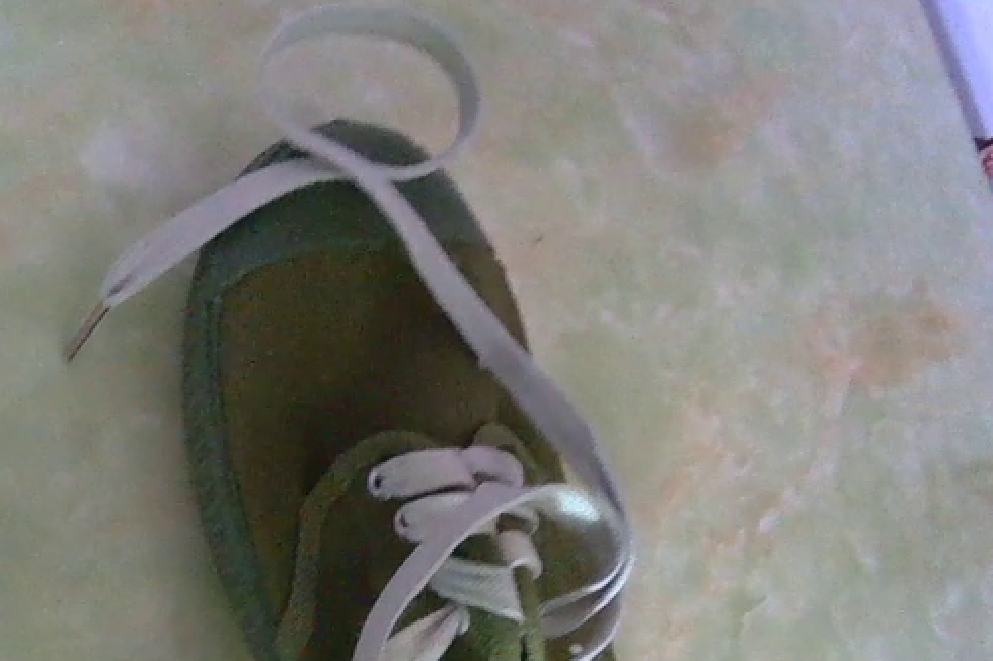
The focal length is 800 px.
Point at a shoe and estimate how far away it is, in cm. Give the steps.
Position in the image: (400, 534)
Endpoints: (215, 557), (560, 395)
Size in the image = sqrt((560 - 215)^2 + (557 - 395)^2) = 381 px
Physical size: about 8.7 cm
Distance from the camera = focal length * physical size / size in the image = 800 * 8.7 / 381 = 18.3 cm
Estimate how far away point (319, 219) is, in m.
0.196
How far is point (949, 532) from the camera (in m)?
0.412
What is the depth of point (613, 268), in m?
0.313
